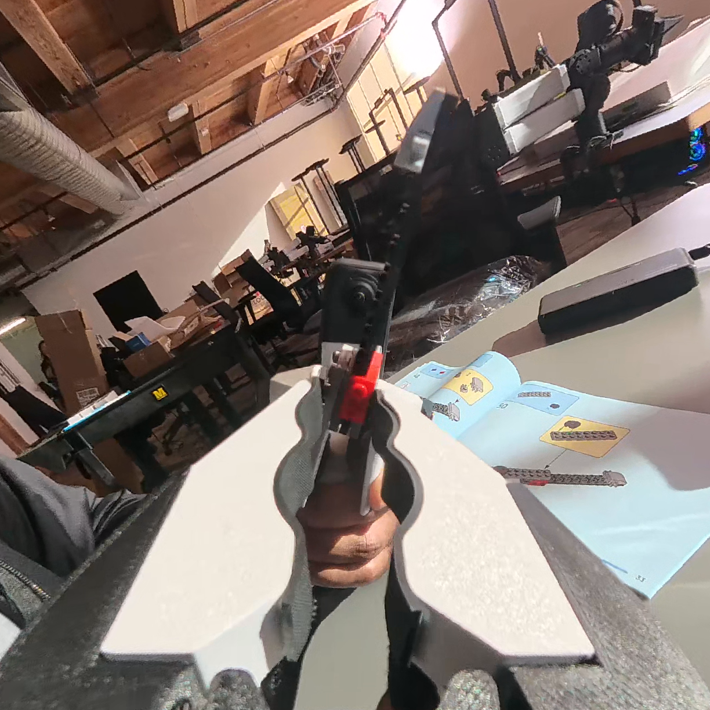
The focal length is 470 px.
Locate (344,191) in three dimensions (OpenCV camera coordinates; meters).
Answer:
(-0.032, -0.479, 1.539)

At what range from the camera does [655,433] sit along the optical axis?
280mm

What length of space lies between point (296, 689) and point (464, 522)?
8.75 inches

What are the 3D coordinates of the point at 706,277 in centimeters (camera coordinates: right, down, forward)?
(30.5, -6.2, 42.2)

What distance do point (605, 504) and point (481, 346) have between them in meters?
0.298

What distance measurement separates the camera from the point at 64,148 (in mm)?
4421

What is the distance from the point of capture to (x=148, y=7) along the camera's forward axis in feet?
16.543

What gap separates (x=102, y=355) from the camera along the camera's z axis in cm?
264.5

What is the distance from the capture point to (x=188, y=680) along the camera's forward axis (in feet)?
0.181

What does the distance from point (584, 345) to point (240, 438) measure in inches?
15.42

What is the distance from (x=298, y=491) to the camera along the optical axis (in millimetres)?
104

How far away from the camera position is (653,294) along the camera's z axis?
0.426m

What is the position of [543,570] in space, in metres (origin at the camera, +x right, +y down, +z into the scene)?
(0.031, 0.036, 0.072)

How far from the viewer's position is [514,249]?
4.387 feet

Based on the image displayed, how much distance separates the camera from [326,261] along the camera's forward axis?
4.200 m
